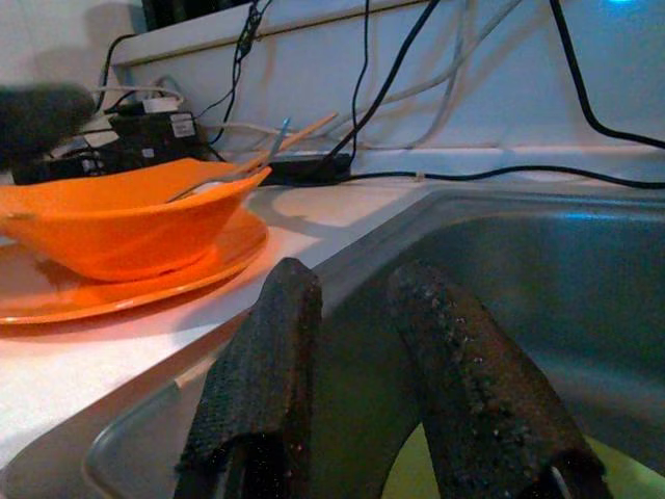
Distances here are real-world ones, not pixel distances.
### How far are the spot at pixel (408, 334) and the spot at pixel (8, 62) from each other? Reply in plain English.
Around 0.813 metres.

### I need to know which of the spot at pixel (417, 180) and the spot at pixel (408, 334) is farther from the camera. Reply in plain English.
The spot at pixel (417, 180) sits farther back.

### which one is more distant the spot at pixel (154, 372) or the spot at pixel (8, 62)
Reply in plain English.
Farther: the spot at pixel (8, 62)

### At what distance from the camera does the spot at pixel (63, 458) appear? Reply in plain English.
Its depth is about 0.141 metres.

